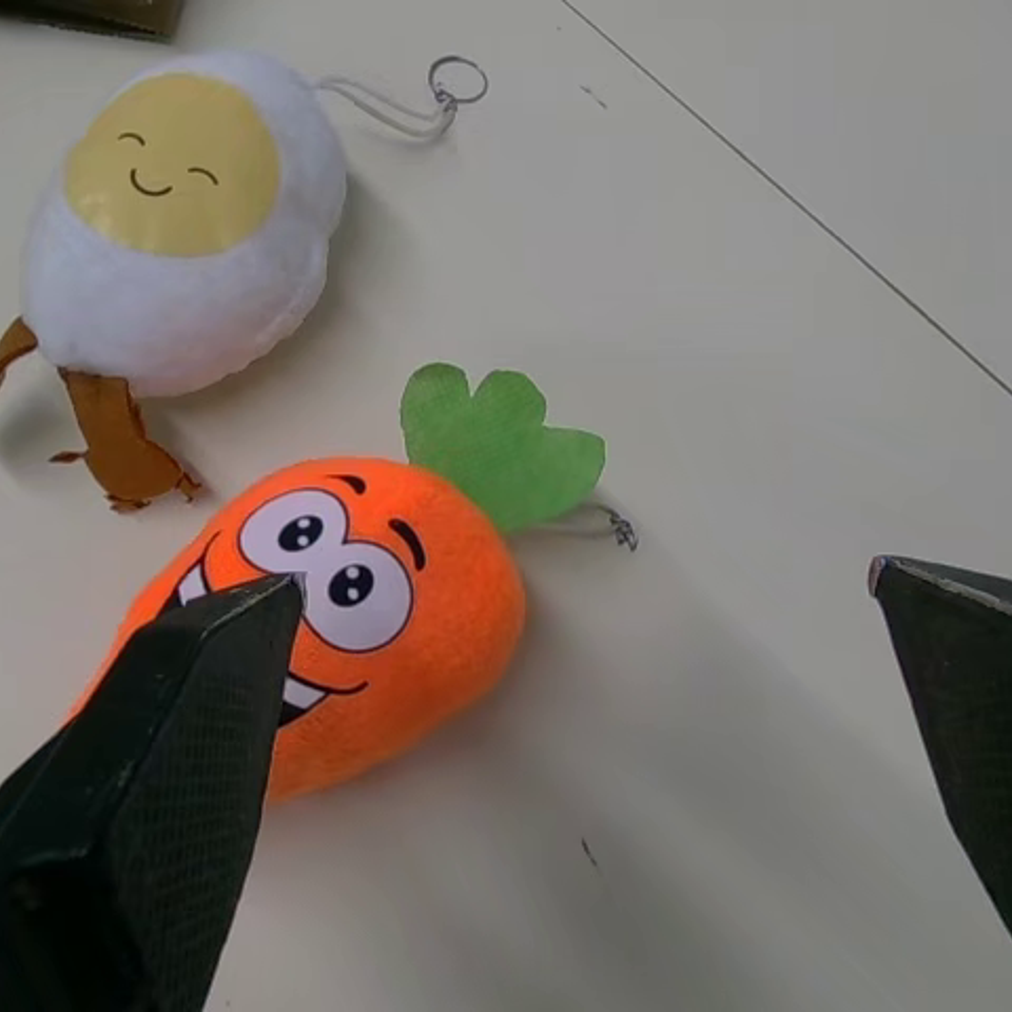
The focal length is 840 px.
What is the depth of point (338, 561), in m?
0.157
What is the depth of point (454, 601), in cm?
16.1
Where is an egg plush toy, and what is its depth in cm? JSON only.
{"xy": [182, 222], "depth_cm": 18.4}
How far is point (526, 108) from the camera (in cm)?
26.4
